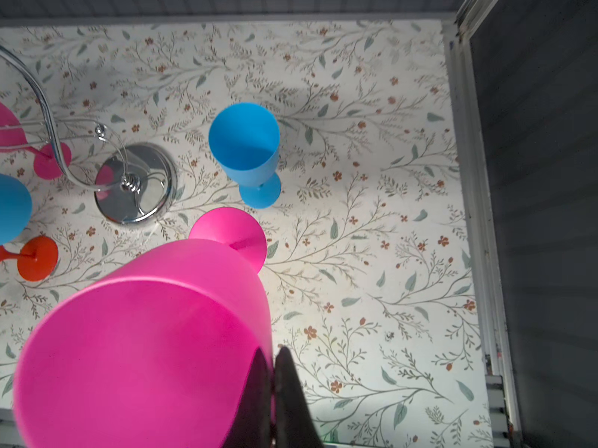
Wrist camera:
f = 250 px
Checking: how far is the spot at pixel x=92, y=259 from the spot at pixel x=258, y=430 (m)?
Answer: Straight line: 0.498 m.
How far would I have to move to get from the spot at pixel x=220, y=237 to the spot at pixel x=105, y=55 in a straight line (m)?
Answer: 0.552 m
In three-dimensional space, how far apart are the spot at pixel x=456, y=363 and the spot at pixel x=506, y=347 (m)?
Answer: Straight line: 0.103 m.
The spot at pixel x=92, y=259 further away than the spot at pixel x=105, y=55? Return a boolean.
Answer: False
Depth comparison between the spot at pixel x=456, y=363 and the spot at pixel x=258, y=430: which is farther?
Answer: That would be the spot at pixel x=456, y=363.
Checking: how far is the spot at pixel x=220, y=237 from my camera right now (m)?
Answer: Close to 0.229 m.
